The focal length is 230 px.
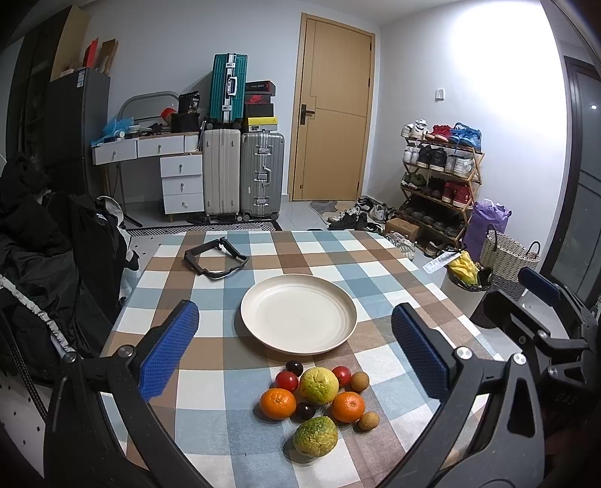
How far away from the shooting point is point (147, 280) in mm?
423

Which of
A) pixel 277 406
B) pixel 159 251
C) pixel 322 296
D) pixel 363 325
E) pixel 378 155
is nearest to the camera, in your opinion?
pixel 277 406

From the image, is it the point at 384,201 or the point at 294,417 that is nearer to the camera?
the point at 294,417

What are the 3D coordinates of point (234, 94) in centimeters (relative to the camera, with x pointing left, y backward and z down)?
(47.2, -152.2, -110.3)

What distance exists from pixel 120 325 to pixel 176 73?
232.0 centimetres

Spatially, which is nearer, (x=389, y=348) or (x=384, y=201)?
(x=389, y=348)

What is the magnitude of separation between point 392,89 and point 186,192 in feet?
7.818

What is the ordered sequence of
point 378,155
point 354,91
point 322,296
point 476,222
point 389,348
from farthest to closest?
point 378,155
point 354,91
point 476,222
point 322,296
point 389,348

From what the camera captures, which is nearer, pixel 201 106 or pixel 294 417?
pixel 294 417

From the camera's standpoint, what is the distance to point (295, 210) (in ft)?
7.536

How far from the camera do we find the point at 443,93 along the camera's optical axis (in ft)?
4.711

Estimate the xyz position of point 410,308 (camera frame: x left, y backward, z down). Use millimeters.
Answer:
(-57, -99, 36)

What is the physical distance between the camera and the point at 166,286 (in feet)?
1.373

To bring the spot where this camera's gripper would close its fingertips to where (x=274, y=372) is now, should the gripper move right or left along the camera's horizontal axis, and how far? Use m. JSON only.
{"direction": "left", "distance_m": 0.028}

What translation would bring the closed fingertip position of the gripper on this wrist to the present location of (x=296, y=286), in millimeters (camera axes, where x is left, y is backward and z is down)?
(-3, -322, 69)

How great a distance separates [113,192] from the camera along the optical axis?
176.5 cm

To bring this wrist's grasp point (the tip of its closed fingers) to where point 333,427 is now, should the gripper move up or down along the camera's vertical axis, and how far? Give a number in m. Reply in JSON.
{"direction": "down", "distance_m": 0.170}

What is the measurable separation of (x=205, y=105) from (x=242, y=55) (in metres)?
0.529

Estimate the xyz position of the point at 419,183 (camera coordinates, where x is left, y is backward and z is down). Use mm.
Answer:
(-1013, -1648, -415)

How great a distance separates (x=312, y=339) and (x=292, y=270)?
0.681 ft

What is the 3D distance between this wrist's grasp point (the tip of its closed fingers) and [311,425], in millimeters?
170

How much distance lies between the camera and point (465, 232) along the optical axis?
1359 millimetres

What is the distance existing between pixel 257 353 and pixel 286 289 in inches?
6.22

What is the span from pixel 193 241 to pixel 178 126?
4.609 feet

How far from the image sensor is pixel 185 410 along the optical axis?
7.92 inches

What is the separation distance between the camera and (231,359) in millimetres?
293

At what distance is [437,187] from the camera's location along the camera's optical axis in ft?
5.002
